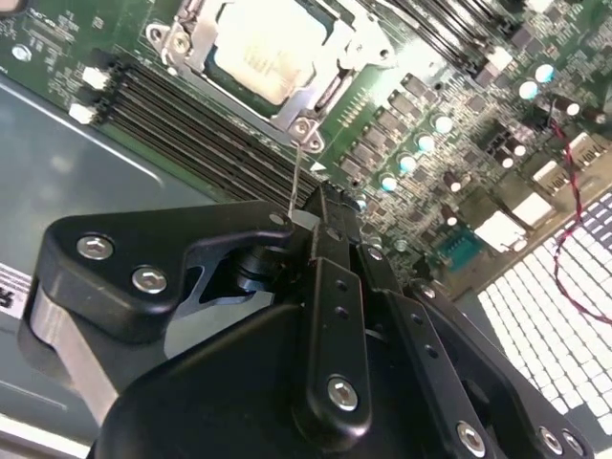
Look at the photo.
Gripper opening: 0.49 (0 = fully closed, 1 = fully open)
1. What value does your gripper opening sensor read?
Your gripper opening reads 0.49.
2. does the socket near <334, 53> exceed 26 centimetres in distance from the camera
True or false?
false
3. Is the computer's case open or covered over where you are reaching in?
The case is open, with the parts inside exposed.
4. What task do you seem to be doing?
You seem to be working on the parts of a computer's motherboard with your gripper.
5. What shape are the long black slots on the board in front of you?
Long, narrow and straight
